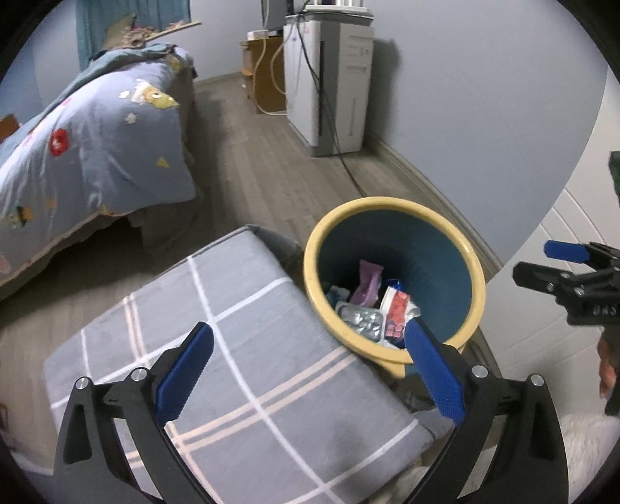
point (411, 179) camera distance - 31.0 in.
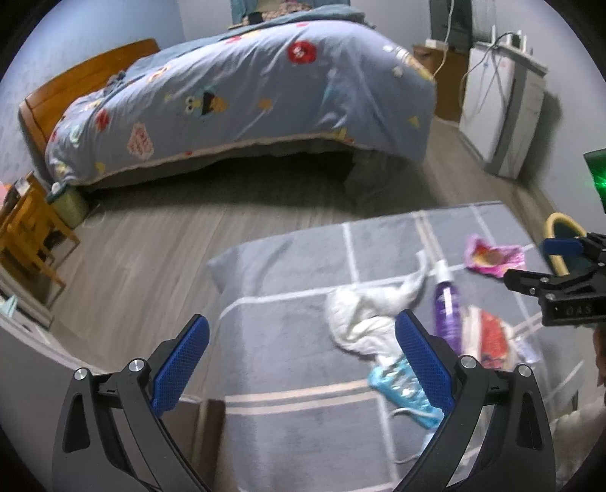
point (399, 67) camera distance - 15.9 in.
